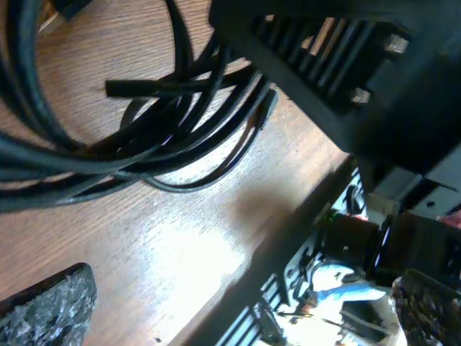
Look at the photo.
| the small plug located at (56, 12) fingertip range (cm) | 16 |
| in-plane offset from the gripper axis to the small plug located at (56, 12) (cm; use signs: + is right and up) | -10, 8 |
